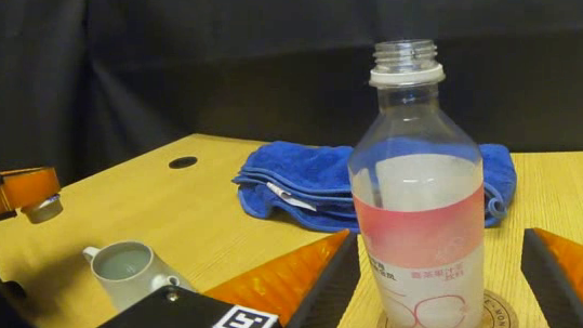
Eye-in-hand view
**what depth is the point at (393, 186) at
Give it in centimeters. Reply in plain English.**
It's roughly 12.8 cm from the lens.

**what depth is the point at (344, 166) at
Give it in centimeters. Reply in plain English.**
It's roughly 41.0 cm from the lens.

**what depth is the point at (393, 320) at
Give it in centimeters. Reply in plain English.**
It's roughly 17.8 cm from the lens.

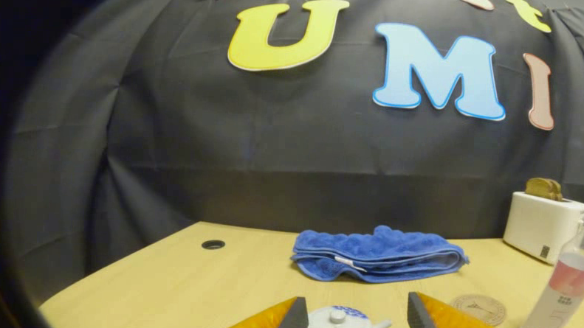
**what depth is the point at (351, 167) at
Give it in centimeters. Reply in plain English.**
It's roughly 55.5 cm from the lens.

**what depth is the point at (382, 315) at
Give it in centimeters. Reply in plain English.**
It's roughly 23.7 cm from the lens.

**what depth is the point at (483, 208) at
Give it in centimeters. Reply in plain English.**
It's roughly 45.2 cm from the lens.

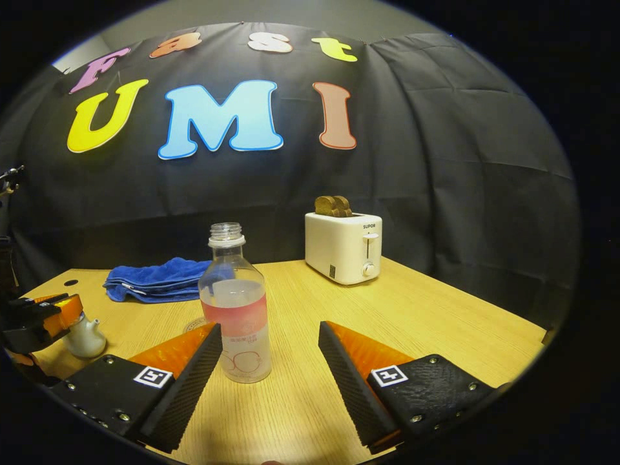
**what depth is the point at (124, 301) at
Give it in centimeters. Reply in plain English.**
It's roughly 28.6 cm from the lens.

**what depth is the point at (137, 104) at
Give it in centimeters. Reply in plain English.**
It's roughly 37.6 cm from the lens.

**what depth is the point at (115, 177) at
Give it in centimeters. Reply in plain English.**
It's roughly 40.3 cm from the lens.

